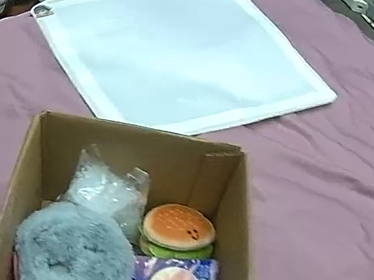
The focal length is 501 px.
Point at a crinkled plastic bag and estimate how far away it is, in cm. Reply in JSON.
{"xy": [107, 185], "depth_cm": 34.9}
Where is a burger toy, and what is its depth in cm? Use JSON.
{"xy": [179, 228], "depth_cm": 37.4}
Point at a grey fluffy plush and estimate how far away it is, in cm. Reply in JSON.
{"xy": [71, 262], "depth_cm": 31.2}
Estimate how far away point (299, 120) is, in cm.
55.1
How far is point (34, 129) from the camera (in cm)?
33.1
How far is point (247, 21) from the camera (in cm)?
63.8
